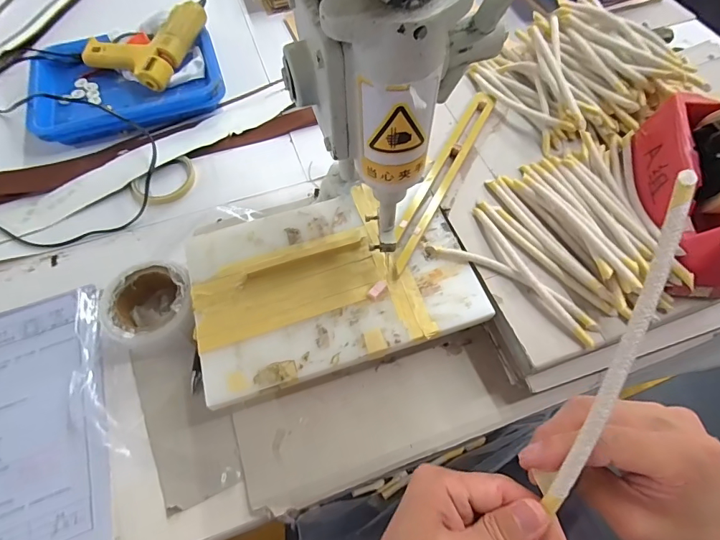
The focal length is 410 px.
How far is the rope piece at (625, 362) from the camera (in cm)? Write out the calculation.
Endpoints: (697, 176), (547, 512)
Real size ~ 19.6 cm
Apparent size = sqrt((697 - 547)**2 + (512 - 176)**2) = 368 px
Depth = focal length * real size / apparent size = 410 * 19.6 / 368 = 21.8 cm
